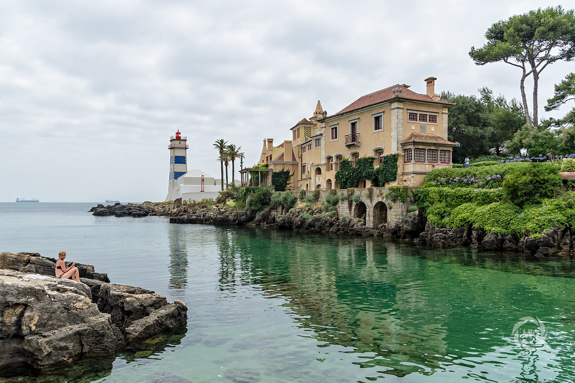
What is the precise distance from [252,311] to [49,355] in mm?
6238

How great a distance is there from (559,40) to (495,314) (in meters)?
43.8

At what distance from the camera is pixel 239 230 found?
5144 centimetres

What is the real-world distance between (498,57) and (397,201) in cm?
2341

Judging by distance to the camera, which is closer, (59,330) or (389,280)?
(59,330)

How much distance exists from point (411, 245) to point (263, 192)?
104 ft

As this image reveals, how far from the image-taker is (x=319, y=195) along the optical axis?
49.8 metres

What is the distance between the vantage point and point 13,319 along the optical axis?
9.43 meters

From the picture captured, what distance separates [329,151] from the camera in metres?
51.4

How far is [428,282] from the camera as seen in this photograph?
18000 millimetres

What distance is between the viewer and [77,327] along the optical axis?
32.6 feet

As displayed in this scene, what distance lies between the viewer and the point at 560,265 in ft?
69.2

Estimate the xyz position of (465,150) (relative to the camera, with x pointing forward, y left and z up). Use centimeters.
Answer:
(5284, -2446, 564)

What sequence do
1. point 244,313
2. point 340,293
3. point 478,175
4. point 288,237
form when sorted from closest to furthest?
1. point 244,313
2. point 340,293
3. point 478,175
4. point 288,237

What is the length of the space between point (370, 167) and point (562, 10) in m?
28.2

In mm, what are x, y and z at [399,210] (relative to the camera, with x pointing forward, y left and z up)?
(37750, -10964, -1848)

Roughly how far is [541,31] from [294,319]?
46.9 meters

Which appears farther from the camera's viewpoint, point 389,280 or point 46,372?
point 389,280

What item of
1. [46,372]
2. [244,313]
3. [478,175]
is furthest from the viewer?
[478,175]

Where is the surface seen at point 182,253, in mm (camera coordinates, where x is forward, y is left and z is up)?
(30000, 8154, -4825)

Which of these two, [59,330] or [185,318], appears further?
[185,318]

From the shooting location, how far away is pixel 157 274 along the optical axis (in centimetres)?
2131

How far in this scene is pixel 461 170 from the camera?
34750 millimetres
